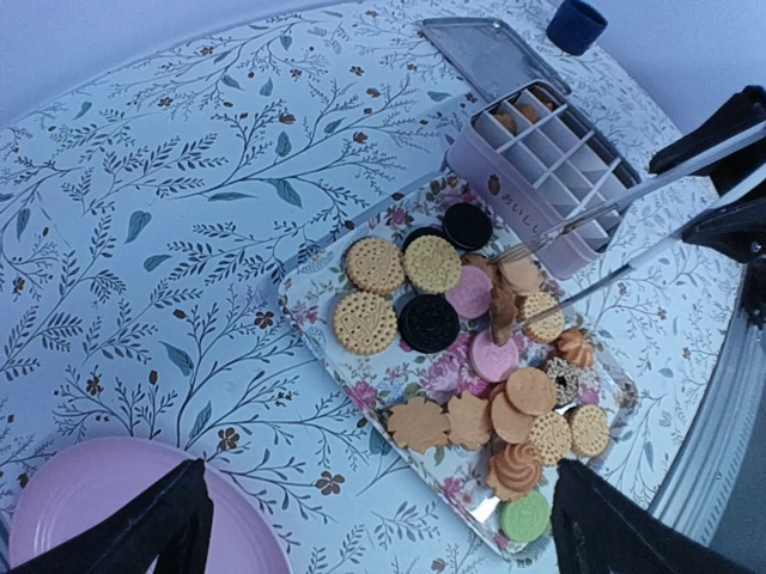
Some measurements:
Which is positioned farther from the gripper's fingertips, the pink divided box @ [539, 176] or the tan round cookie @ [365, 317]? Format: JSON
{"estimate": "pink divided box"}
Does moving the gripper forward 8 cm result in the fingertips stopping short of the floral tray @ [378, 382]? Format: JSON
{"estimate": true}
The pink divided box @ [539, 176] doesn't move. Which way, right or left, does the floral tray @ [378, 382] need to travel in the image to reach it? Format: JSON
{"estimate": "right"}
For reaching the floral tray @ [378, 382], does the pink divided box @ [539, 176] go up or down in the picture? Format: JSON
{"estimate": "down"}
